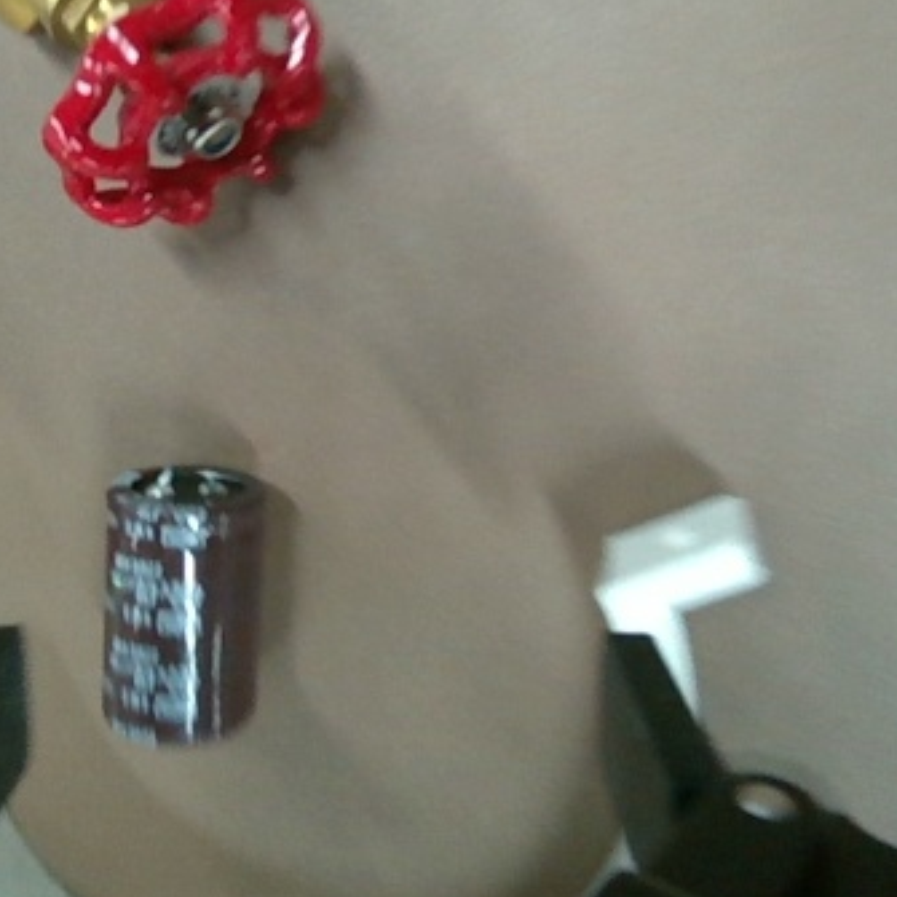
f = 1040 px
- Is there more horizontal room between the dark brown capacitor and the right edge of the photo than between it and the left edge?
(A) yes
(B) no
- (A) yes
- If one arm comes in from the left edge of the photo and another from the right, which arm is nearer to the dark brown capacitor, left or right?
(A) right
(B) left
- (B) left
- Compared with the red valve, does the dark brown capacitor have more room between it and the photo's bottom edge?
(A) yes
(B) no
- (B) no
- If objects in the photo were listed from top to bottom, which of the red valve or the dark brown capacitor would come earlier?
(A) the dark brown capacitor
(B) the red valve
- (B) the red valve
